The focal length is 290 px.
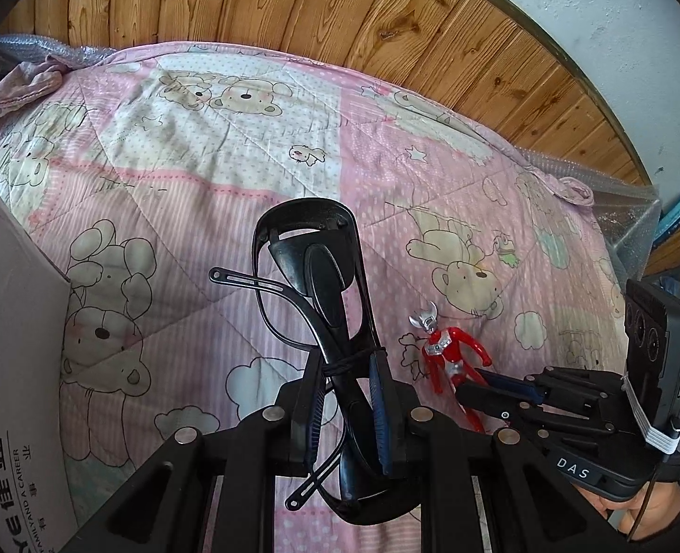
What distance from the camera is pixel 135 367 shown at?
5.28 inches

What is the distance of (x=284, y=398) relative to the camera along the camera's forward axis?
9.3 cm

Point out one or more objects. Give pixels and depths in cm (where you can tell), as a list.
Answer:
- white cardboard box (13,341)
- pink bear-print quilt (182,162): 20.0 cm

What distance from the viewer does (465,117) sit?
38.0 cm

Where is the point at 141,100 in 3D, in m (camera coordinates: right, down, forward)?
(-0.215, -0.191, 0.213)

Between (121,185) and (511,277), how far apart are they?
0.385 meters

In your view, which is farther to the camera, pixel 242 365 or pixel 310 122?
pixel 310 122

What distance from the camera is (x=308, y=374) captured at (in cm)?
9.9

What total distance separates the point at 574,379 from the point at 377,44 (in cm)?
42.6

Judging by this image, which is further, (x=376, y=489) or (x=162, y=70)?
(x=162, y=70)

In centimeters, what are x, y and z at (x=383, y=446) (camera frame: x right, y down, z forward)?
(1.2, 4.8, 7.1)

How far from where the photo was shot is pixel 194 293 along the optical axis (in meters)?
0.166

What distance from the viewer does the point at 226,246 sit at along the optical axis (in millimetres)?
186

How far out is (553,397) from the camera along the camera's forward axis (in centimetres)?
15.0

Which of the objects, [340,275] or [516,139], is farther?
[516,139]

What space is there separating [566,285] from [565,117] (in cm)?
30.9

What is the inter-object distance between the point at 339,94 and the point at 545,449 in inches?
15.61

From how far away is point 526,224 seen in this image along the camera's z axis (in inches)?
13.68
